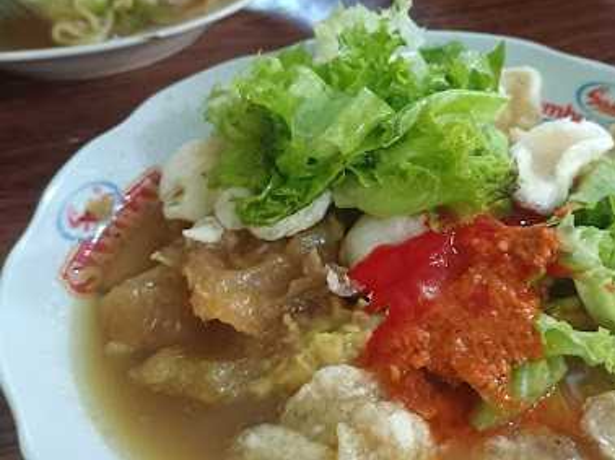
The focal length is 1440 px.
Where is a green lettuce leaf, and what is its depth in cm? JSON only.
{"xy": [363, 121], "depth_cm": 42.1}
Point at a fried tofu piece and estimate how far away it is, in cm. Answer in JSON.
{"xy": [259, 278], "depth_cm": 42.2}
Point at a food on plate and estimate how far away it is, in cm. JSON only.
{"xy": [423, 296], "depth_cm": 40.6}
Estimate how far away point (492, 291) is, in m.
0.402
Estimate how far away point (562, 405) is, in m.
0.403
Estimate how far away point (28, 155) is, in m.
0.495
